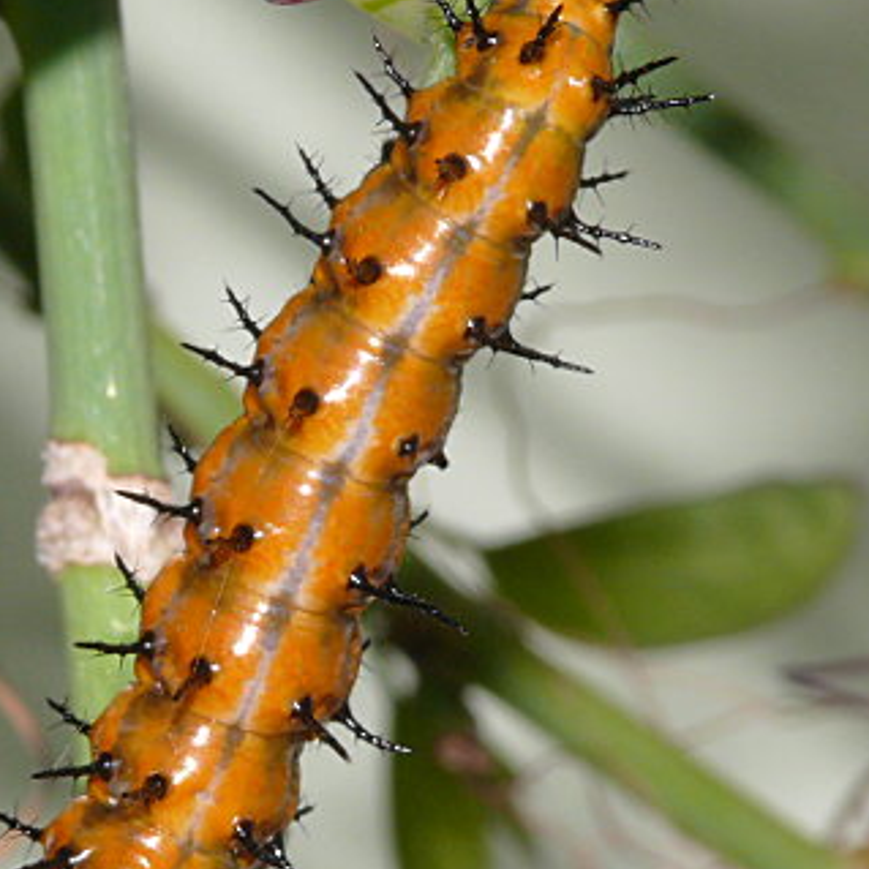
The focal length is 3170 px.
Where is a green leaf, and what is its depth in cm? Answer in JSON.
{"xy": [685, 565], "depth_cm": 10.7}
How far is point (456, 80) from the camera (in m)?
0.078
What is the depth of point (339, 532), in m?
0.080
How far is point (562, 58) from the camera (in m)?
0.077
